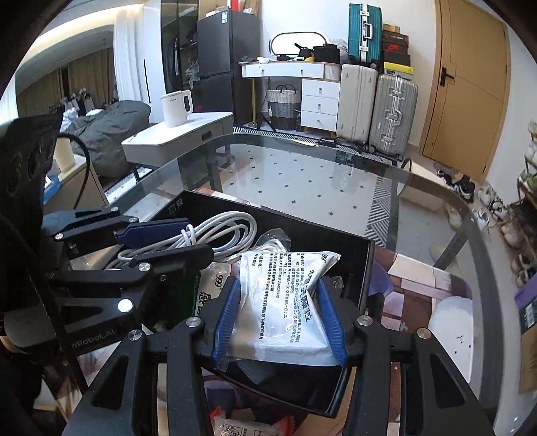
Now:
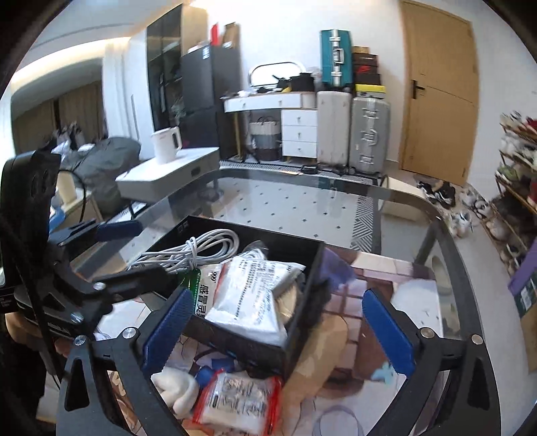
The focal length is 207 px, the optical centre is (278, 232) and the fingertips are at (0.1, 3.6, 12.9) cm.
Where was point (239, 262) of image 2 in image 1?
[253, 257]
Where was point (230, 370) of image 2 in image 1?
[231, 406]
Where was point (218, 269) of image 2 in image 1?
[225, 270]
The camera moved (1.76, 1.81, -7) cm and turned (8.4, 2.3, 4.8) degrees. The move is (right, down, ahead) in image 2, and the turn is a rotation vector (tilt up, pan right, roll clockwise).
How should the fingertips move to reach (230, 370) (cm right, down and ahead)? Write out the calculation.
Same point in image 1: (231, 406)
Lens distortion: too large to triangulate
Estimated depth ~ 16.1 cm
Right of the camera ~ -4.5 cm
Down from the camera ~ 13.1 cm
From the fingertips = (right, down, depth) - fingertips = (-4.5, 13.1, 16.1) - (0.1, 3.6, 12.9) = (-4.6, 9.5, 3.2) cm
If I closed now, would that point be between the fingertips? no
